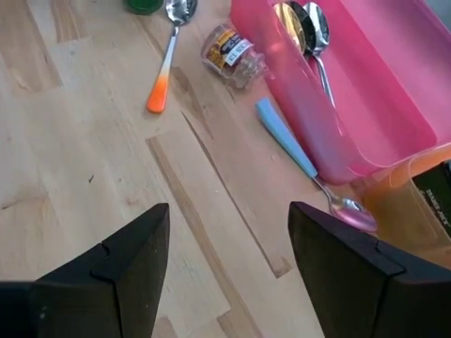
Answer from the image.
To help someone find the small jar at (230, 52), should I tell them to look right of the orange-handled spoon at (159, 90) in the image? yes
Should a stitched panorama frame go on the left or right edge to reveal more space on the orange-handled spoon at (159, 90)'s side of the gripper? left
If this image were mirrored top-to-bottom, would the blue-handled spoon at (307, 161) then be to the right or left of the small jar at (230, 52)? right
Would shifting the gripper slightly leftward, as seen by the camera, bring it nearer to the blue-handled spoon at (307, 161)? no
